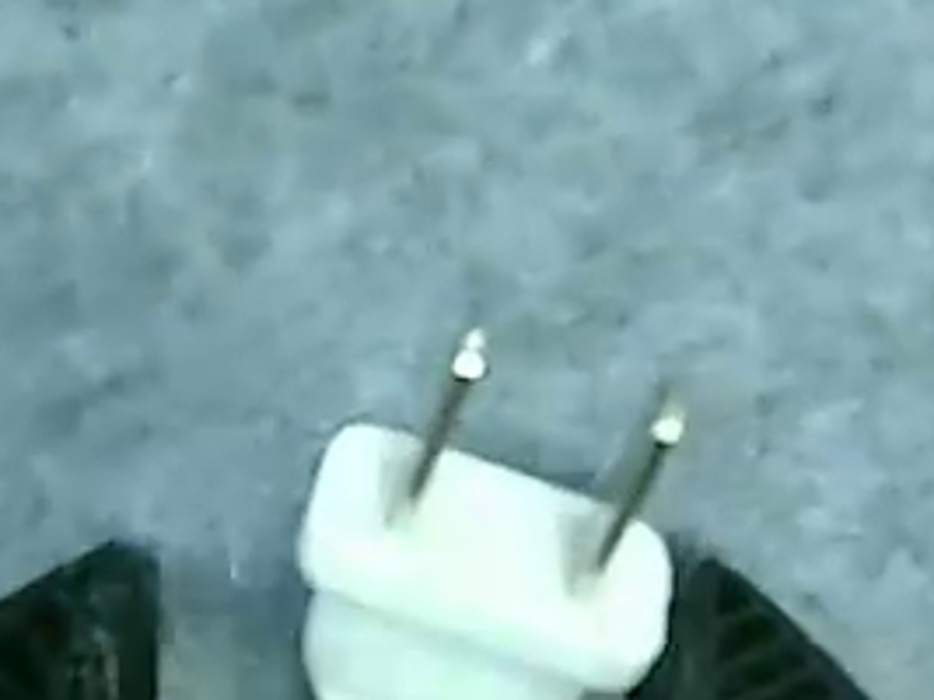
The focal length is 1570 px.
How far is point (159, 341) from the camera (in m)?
0.104
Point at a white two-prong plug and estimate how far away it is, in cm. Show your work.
Location: (473, 596)
Endpoints: (314, 608), (663, 630)
Size in the image = √((663 − 314)² + (630 − 608)²) = 350 px
Actual size ≈ 2.4 cm
Depth = focal length × actual size ÷ size in the image = 1570 × 2.4 ÷ 350 = 10.8 cm
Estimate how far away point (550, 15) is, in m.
0.093
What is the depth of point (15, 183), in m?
0.098
